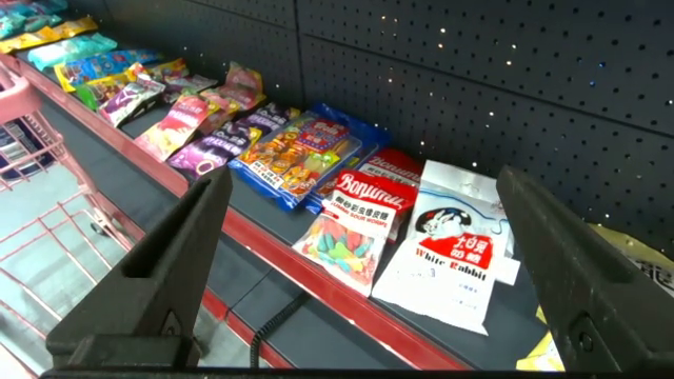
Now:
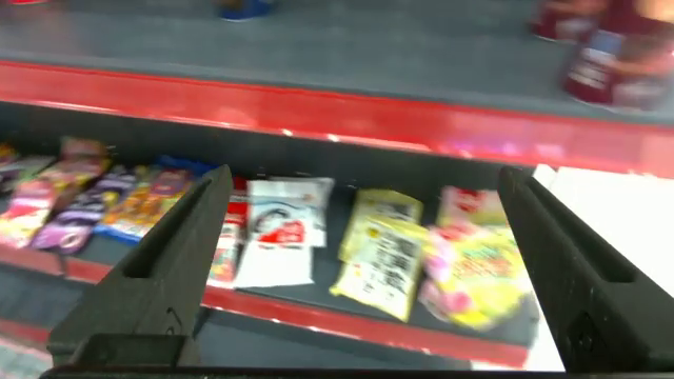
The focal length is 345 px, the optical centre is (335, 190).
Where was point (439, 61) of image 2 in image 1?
out of view
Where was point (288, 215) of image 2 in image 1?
[471, 222]
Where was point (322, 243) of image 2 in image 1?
[513, 281]
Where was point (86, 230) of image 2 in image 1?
[223, 161]
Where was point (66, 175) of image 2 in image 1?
[222, 100]
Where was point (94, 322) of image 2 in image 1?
on the gripper
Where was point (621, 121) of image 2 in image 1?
out of view
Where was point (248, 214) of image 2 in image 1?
[414, 203]
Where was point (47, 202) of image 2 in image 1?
[197, 122]
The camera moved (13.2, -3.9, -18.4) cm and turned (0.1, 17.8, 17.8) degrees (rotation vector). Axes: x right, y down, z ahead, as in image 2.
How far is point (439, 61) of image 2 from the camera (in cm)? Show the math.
Same point in image 1: out of view, so can't triangulate
Estimated depth: about 31.2 cm
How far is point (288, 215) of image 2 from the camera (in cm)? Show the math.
Same point in image 1: (471, 222)
Lens distortion: small
Corrected for the turn = (471, 222) rotated by (-0.1, -17.8, -17.8) degrees = (362, 196)
Shift in x = 362 - 288 = 74 px
Pixels from centre = 362 - 335 = 27 px
Depth = (focal length * move right - pixels from centre * move ahead) / shift = (345 * 13.2 - 27 * (-18.4)) / 74 = (4554 - (-496.8)) / 74 = 5050.8 / 74 = 68.3 cm
